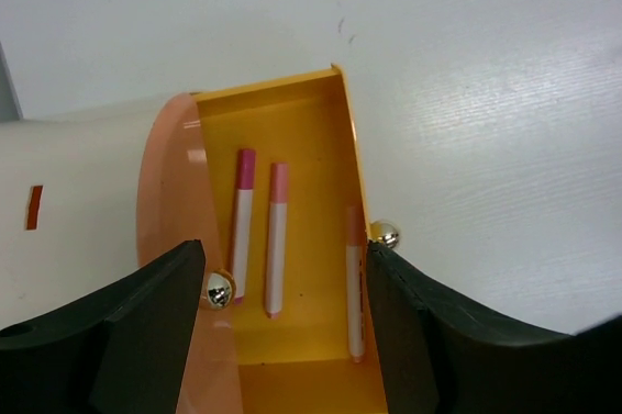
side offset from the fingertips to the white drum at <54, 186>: Left: 11.1 centimeters.
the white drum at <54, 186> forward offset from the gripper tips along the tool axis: 5.5 centimeters.
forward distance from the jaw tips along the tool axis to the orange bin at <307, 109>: 17.0 centimeters.
